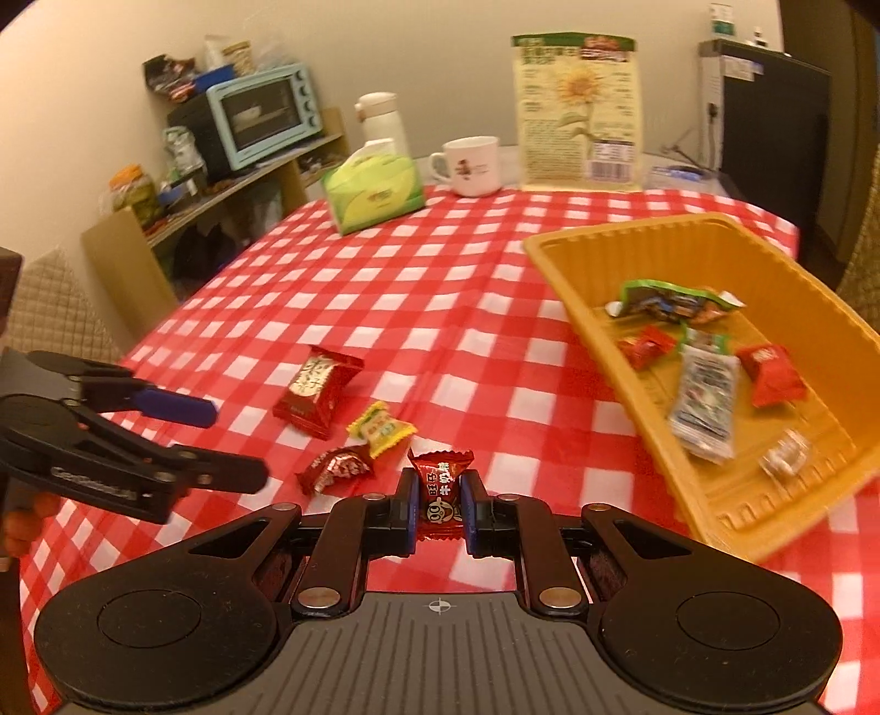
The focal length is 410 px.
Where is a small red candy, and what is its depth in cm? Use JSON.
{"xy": [309, 398], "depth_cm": 27.6}
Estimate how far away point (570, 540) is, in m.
0.08
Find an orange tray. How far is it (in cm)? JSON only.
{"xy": [743, 512], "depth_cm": 17.4}
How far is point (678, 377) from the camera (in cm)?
25.6
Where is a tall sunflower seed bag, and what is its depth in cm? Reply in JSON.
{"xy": [578, 93], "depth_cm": 47.5}
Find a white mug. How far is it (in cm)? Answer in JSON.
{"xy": [472, 160], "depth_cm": 53.4}
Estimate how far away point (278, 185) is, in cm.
117.8
